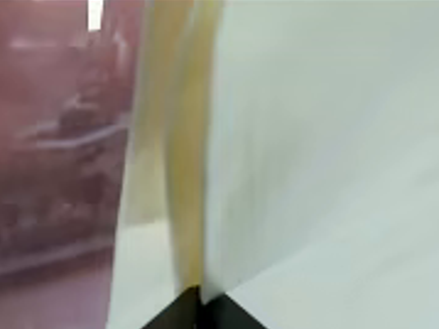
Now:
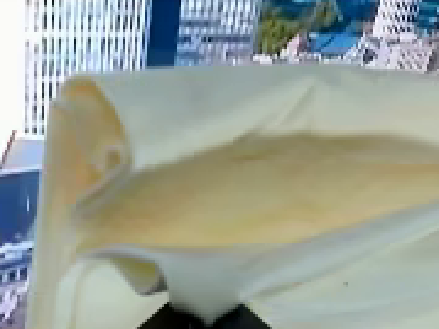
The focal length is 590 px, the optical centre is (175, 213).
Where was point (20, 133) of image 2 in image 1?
out of view
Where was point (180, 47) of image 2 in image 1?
out of view
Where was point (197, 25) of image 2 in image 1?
out of view
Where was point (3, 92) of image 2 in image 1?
out of view
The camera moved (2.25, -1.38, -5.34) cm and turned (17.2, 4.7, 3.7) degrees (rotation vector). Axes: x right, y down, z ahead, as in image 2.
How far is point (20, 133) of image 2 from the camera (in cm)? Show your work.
In image 1: out of view, so can't triangulate
Depth by eye ≈ 20.7 cm
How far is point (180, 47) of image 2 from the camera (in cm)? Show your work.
In image 1: out of view, so can't triangulate
Depth by eye ≈ 23.0 cm
